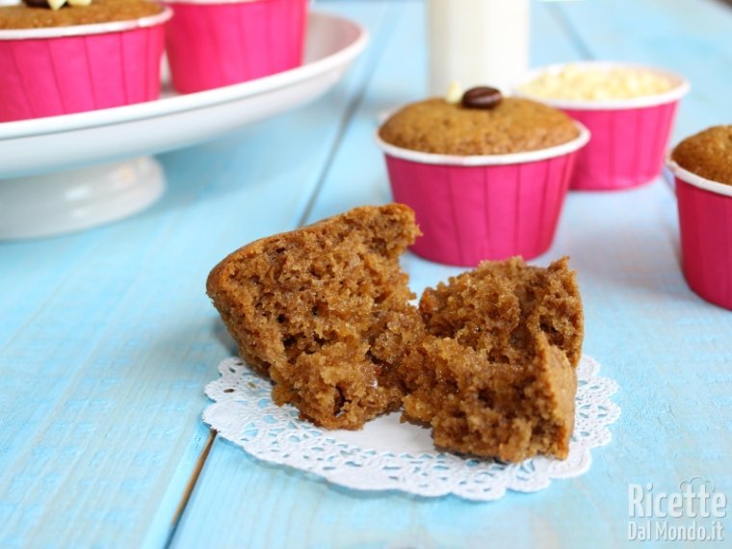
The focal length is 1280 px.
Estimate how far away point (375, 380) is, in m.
0.324
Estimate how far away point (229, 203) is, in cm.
46.0
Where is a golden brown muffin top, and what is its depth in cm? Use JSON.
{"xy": [479, 128], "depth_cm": 39.3}
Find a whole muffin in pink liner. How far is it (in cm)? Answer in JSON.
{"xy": [482, 175], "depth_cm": 38.9}
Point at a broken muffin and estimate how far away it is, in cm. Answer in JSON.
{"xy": [326, 312], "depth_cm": 33.1}
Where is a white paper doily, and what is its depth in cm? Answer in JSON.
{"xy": [397, 442], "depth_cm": 30.9}
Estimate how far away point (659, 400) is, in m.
0.324
